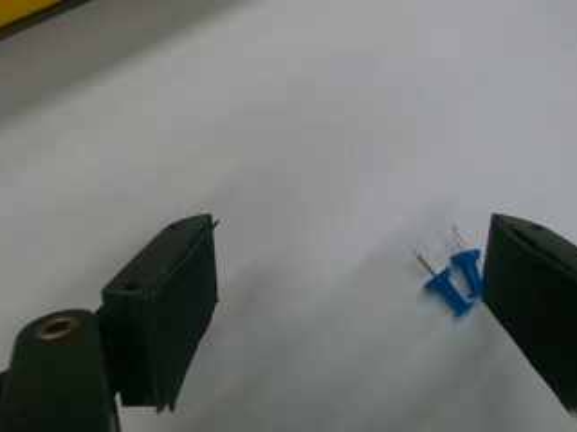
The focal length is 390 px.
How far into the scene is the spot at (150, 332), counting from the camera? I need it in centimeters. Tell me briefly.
I'd estimate 6.5 cm.

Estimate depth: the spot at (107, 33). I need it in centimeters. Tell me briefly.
I'd estimate 18.0 cm.

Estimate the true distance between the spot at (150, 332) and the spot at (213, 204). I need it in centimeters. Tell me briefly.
roughly 7.4 cm

